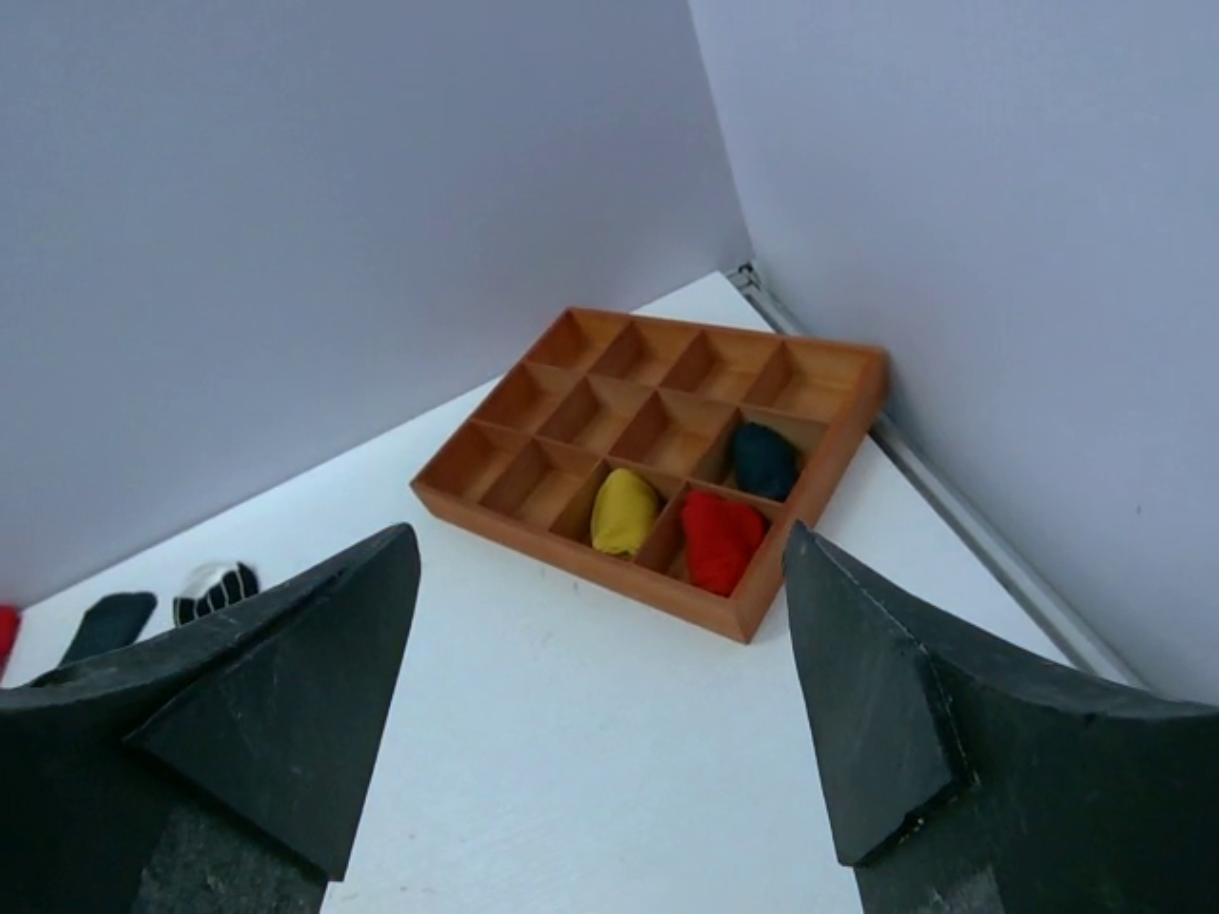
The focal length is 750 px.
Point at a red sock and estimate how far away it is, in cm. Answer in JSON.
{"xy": [726, 532], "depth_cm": 52.9}
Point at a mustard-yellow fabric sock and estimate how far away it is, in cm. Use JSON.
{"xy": [629, 503], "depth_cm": 58.6}
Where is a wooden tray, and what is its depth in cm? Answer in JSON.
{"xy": [644, 395], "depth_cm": 68.5}
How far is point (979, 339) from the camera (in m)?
0.46
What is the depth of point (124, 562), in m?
0.84
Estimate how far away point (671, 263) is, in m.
0.82
